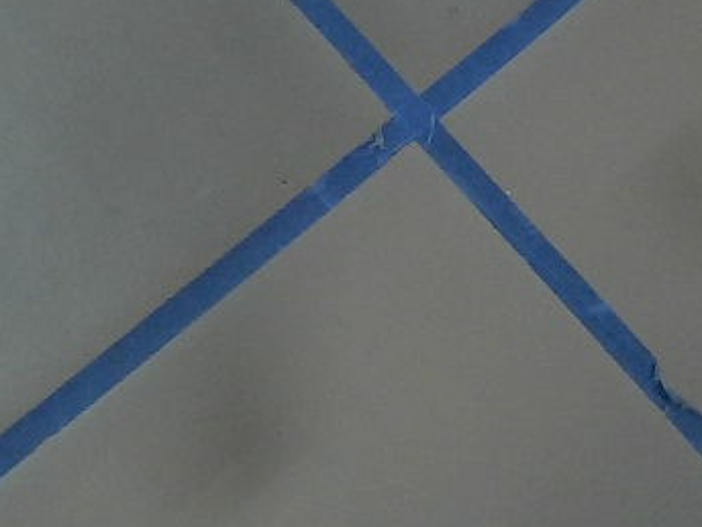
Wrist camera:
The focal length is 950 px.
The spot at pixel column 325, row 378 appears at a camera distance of 28.2cm.
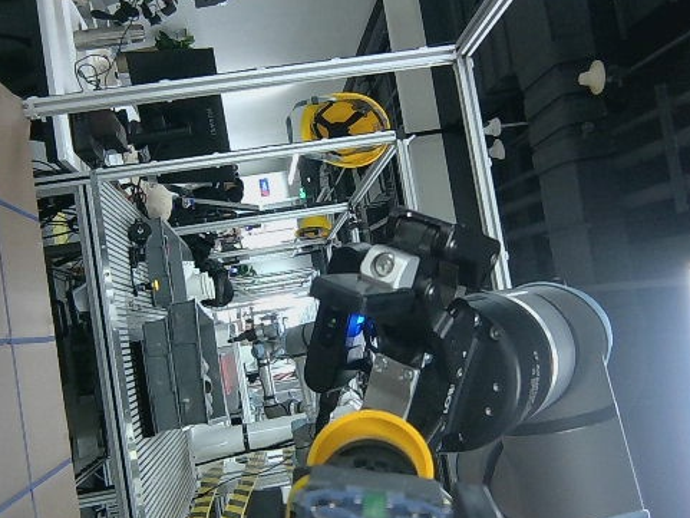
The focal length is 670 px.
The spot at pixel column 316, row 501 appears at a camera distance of 14.1cm.
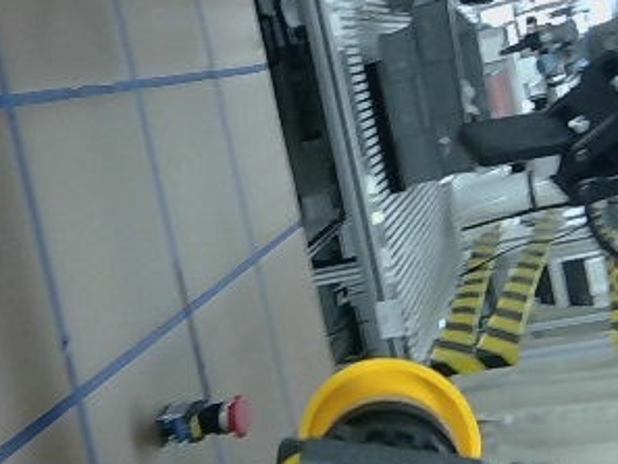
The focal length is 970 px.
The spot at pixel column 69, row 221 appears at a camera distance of 77.8cm.
